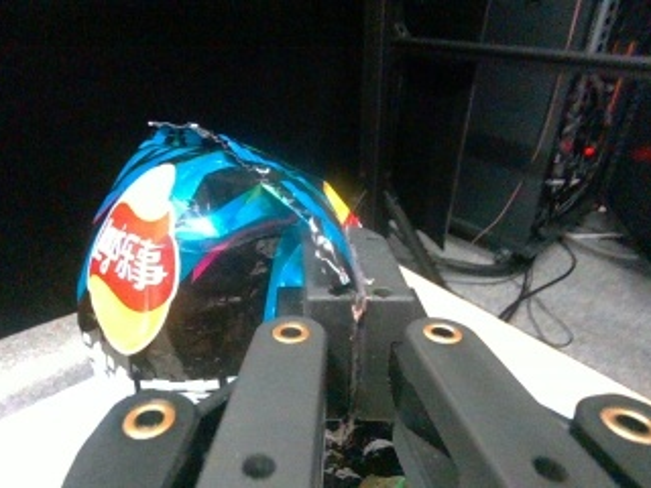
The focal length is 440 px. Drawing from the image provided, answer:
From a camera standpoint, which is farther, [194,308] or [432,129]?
[432,129]

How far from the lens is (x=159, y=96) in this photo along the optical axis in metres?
1.095

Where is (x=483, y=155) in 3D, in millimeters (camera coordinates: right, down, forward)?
(495, -280, 1432)

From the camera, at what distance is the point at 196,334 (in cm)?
10.3

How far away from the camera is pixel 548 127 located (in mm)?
1304

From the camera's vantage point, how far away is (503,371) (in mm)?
66

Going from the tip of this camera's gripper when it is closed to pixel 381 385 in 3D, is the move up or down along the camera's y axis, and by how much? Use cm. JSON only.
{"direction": "down", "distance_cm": 1.9}

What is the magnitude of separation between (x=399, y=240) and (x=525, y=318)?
470 millimetres

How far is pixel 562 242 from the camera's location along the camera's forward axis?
1797 mm

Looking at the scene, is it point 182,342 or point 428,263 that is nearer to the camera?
point 182,342

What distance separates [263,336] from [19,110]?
1.151m

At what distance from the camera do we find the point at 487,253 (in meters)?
1.676

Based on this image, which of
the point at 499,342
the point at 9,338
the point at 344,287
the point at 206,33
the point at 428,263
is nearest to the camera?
the point at 344,287

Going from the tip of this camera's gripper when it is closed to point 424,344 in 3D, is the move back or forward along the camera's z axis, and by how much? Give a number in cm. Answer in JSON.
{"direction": "back", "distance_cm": 4.1}

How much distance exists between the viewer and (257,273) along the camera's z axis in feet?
0.336

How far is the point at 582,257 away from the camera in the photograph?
1712 mm

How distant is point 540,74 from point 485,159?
0.288 m

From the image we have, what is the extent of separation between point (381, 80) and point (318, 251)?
1315 millimetres

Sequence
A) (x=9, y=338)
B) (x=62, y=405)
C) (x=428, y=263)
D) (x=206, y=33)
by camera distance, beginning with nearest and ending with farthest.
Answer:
(x=62, y=405) < (x=206, y=33) < (x=9, y=338) < (x=428, y=263)

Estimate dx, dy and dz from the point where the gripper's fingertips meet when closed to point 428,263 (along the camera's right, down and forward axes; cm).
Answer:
(34.1, 5.7, 140.2)

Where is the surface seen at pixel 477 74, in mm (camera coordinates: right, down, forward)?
(438, -495, 1315)

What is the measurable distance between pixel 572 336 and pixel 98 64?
4.857 feet

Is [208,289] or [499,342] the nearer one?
[208,289]

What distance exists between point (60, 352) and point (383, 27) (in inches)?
50.33

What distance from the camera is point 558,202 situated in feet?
5.513

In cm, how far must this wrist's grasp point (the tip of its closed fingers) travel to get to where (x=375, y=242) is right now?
1.7

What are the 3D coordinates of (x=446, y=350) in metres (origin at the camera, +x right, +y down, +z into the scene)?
(0.019, 0.017, 0.070)
